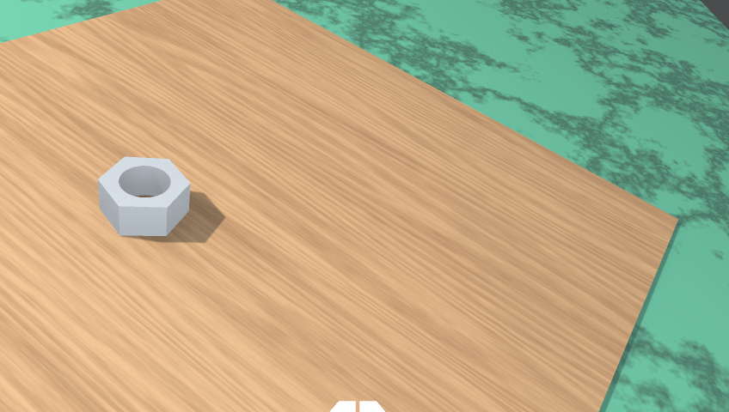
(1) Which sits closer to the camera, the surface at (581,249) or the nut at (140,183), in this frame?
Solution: Looks like the nut at (140,183).
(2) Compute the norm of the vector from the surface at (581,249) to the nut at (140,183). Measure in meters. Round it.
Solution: Looks like 0.18 m.
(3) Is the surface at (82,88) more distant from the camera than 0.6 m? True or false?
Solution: False.
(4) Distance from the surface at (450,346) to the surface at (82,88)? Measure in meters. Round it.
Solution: About 0.19 m apart.
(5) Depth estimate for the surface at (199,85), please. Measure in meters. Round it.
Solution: Around 0.28 m.
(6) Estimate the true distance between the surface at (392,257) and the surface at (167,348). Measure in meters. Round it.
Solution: Looks like 0.09 m.
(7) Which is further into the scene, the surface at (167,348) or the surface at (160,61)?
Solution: My answer is the surface at (160,61).
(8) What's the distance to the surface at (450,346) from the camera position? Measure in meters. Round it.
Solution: 0.20 m.
